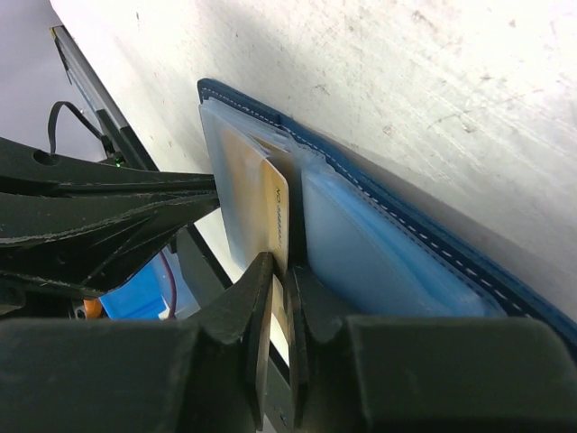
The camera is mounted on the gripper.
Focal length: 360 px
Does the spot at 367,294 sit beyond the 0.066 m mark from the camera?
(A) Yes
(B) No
A
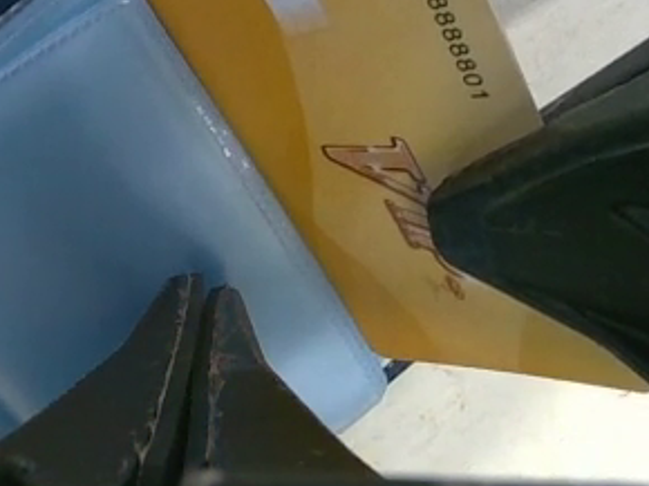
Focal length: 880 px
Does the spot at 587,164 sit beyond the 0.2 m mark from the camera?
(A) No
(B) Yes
A
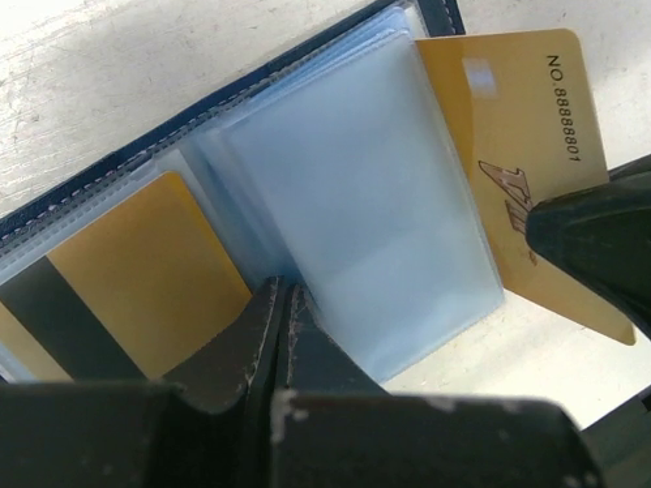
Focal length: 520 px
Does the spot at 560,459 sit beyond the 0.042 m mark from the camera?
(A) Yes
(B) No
B
